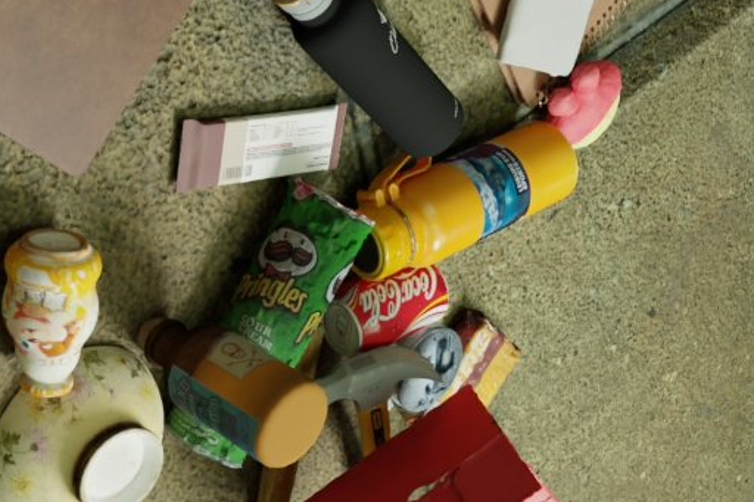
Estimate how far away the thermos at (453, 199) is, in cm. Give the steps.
Edge pixels: (354, 258), (574, 189)
Real size parallel to the image plane ≈ 19.7 cm
Size in pixels = √((574 - 354)² + (258 - 189)²) = 231 px
Focal length ≈ 1350 px
Depth = focal length × real size / size in pixels = 1350 × 19.7 / 231 = 115.1 cm
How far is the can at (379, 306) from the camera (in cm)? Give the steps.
Edge pixels: (323, 324), (448, 289)
Real size parallel to the image plane ≈ 11.0 cm
Size in pixels = √((448 - 323)² + (324 - 289)²) = 130 px
Depth = focal length × real size / size in pixels = 1350 × 11.0 / 130 = 114.2 cm
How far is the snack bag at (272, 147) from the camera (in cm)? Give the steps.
Edge pixels: (177, 157), (341, 140)
Real size parallel to the image plane ≈ 12.3 cm
Size in pixels = √((341 - 177)² + (157 - 140)²) = 165 px
Depth = focal length × real size / size in pixels = 1350 × 12.3 / 165 = 100.6 cm
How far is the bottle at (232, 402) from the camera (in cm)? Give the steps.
Edge pixels: (143, 323), (314, 442)
Real size parallel to the image plane ≈ 15.0 cm
Size in pixels = √((314 - 143)² + (442 - 323)²) = 208 px
Depth = focal length × real size / size in pixels = 1350 × 15.0 / 208 = 97.4 cm
